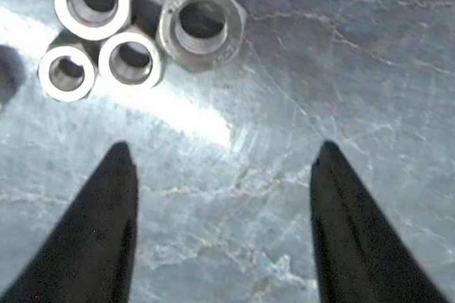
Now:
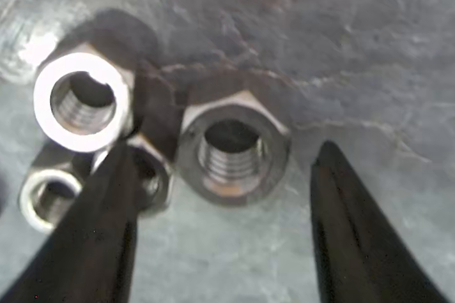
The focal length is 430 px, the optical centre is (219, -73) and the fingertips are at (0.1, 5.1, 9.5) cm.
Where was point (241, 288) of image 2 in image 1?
[209, 150]
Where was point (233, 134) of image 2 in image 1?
[204, 25]
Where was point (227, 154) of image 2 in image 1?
[200, 39]
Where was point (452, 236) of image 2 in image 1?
[376, 108]
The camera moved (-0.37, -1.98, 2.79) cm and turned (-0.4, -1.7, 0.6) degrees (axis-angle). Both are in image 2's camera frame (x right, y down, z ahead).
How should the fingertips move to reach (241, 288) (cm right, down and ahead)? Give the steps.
In image 1: (209, 150)
Lens distortion: small
Corrected for the turn = (209, 150) rotated by (0.4, 1.7, -0.6) degrees = (224, 146)
Shift in y = 146 - 288 = -142 px
Pixels from centre = 146 - (-73) = 219 px
Depth = (focal length * move down - pixels from centre * move ahead) / shift = (430 * (-1.98) - 219 * 2.79) / (-142) = (-851.4 - 611.01) / (-142) = -1462.41 / (-142) = 10.3 cm
Right of the camera ≈ 0.5 cm
Down from the camera ≈ 8.1 cm
From the fingertips = (right, down, depth) - fingertips = (0.5, 8.1, 10.3) - (0.1, 5.1, 9.5) = (0.4, 3.0, 0.8) cm
Is that point where the fingertips would close? no
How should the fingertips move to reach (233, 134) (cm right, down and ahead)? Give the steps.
In image 1: (204, 25)
Lens distortion: small
Corrected for the turn = (204, 25) rotated by (0.4, 1.7, -0.6) degrees = (218, 22)
Shift in y = 22 - 134 = -112 px
Pixels from centre = 22 - (-73) = 95 px
Depth = (focal length * move down - pixels from centre * move ahead) / shift = (430 * (-1.98) - 95 * 2.79) / (-112) = (-851.4 - 265.05) / (-112) = -1116.45 / (-112) = 10.0 cm
Right of the camera ≈ 0.3 cm
Down from the camera ≈ 4.5 cm
From the fingertips = (right, down, depth) - fingertips = (0.3, 4.5, 10.0) - (0.1, 5.1, 9.5) = (0.2, -0.6, 0.5) cm
Is that point where the fingertips would close? maybe
